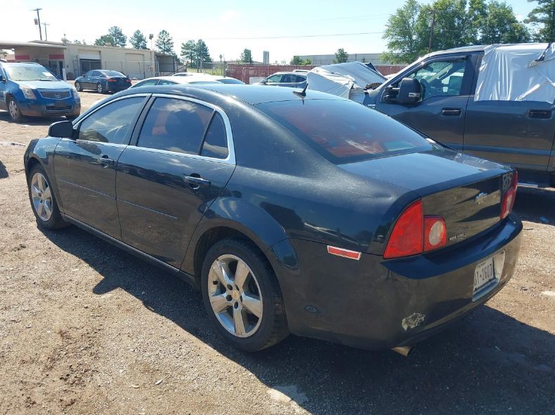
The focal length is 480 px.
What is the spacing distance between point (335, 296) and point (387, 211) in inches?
20.9

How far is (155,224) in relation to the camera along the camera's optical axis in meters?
3.62

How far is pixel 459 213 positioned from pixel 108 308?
2618 mm

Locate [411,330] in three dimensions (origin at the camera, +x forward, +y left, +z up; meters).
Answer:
(2.50, -0.69, -0.64)

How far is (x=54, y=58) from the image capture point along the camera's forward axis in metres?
48.5

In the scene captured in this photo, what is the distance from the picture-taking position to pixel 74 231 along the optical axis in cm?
535

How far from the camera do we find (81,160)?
4.39 metres

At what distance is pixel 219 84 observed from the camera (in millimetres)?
3904

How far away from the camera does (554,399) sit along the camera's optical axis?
8.94ft

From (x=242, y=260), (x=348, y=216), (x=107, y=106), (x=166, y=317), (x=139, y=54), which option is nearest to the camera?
(x=348, y=216)

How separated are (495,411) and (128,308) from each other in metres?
2.59

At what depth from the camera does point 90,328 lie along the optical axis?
11.2 feet

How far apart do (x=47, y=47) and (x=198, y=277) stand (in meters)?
50.8

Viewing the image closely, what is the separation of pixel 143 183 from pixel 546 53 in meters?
5.28

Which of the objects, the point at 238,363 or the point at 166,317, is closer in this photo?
the point at 238,363

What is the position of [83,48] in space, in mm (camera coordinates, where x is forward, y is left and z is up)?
(49060, 19746, 16184)

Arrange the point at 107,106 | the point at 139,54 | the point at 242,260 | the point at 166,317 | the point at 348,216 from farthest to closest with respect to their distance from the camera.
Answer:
1. the point at 139,54
2. the point at 107,106
3. the point at 166,317
4. the point at 242,260
5. the point at 348,216

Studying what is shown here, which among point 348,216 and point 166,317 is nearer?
point 348,216

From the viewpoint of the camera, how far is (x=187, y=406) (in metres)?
2.64

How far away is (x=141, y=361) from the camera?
3043 mm

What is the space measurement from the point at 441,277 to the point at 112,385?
197 centimetres

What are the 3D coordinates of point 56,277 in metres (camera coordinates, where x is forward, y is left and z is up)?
(4.20, 1.93, -0.62)
